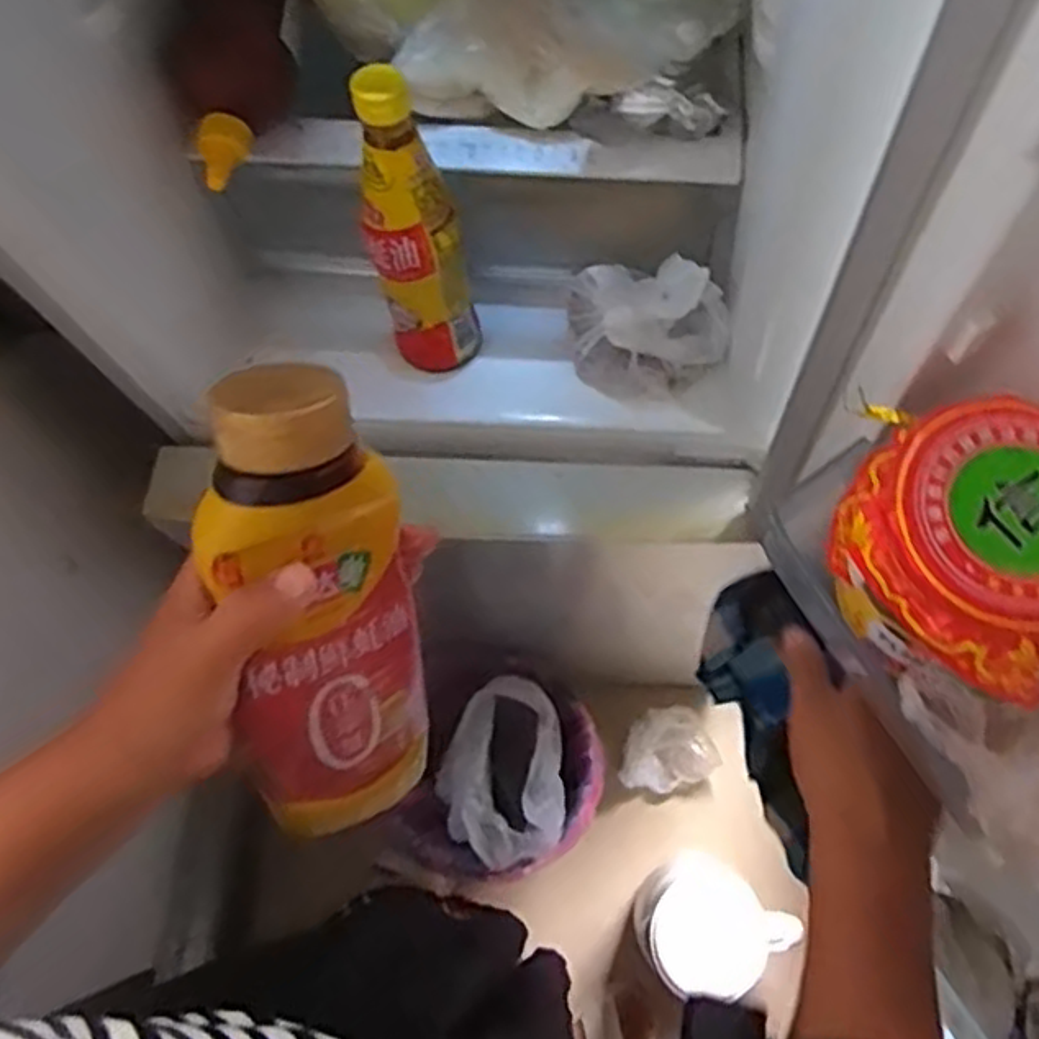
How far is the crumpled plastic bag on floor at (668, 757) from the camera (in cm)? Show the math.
Opposite edges: (621, 759), (720, 759)
True span ≈ 14.4 cm
Apparent span = 720 - 621 = 99 px
Focal length ≈ 910 px
Distance from the camera = focal length * true span / apparent span = 910 * 14.4 / 99 = 132.4 cm
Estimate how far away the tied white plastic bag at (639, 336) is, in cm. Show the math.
Opposite edges: (567, 326), (730, 326)
True span ≈ 12.5 cm
Apparent span = 730 - 567 = 163 px
Distance from the camera = focal length * true span / apparent span = 910 * 12.5 / 163 = 69.8 cm
